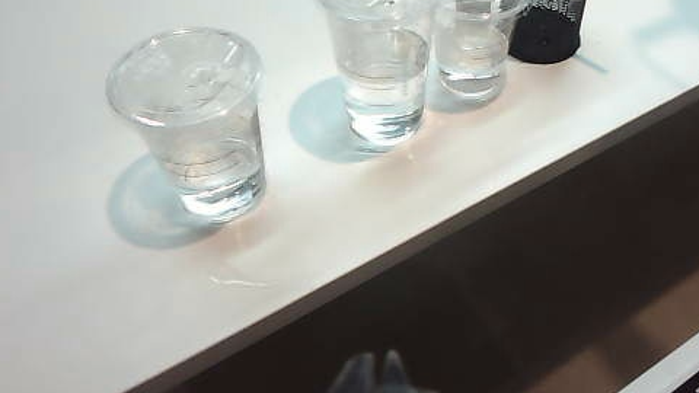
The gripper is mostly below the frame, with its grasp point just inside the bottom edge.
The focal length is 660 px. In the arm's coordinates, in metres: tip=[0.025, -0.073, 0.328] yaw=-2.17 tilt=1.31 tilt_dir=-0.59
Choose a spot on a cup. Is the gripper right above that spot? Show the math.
Cup: pixel (185, 86)
Going straight down, the gripper lands: below the picture
Offset right in the picture ~ -0.163 m
Offset up in the picture ~ 0.280 m
Picture right, in the arm's axes = (cos(yaw), sin(yaw)) = (cos(-2.17), sin(-2.17)) = (-0.564, -0.826)
Picture up, in the arm's axes = (-sin(yaw), cos(yaw)) = (0.826, -0.564)
Move = offset right * picture right + offset up * picture up = -0.163 * (-0.564, -0.826) + 0.280 * (0.826, -0.564) = (0.323, -0.023) m
Target = tip + move = (0.025, -0.073) + (0.323, -0.023) = (0.348, -0.096) m
Length of the move = sqrt(0.323**2 + (-0.023)**2) = 0.324 m
Lined up (within 0.02 m)? 0.324 >= 0.02, so no
